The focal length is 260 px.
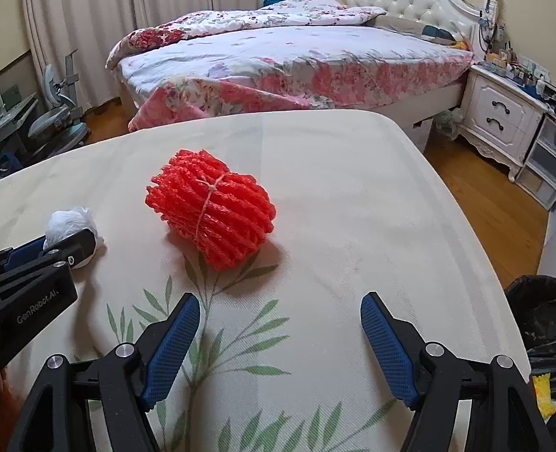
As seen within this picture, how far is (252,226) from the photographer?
0.13 m

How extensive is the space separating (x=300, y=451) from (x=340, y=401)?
3.0 centimetres

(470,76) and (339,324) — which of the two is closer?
(339,324)

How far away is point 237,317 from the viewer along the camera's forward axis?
12.9cm

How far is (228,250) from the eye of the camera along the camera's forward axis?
0.13 metres

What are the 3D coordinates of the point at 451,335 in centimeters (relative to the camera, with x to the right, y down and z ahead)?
(9.2, 5.8, 11.0)

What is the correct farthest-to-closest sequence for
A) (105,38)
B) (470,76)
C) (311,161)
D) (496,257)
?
(105,38) → (470,76) → (496,257) → (311,161)

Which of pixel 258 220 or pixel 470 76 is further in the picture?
pixel 470 76

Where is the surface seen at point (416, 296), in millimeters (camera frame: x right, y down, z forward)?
(76, 39, 128)

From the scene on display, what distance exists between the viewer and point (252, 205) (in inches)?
5.14

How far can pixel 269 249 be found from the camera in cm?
15.6

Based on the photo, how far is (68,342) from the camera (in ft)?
0.37

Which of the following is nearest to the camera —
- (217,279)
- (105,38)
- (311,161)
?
(217,279)

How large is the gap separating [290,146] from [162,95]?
0.30 meters

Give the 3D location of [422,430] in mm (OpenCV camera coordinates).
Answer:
(34, 48, 41)

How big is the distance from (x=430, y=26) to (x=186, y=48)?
146.6 cm

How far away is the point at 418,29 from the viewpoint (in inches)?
45.34

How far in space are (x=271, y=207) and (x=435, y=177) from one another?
0.15 m

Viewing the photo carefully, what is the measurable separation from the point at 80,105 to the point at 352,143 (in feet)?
9.23

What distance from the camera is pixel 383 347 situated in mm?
86

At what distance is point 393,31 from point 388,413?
1923 millimetres

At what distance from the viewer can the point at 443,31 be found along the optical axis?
1.13 meters
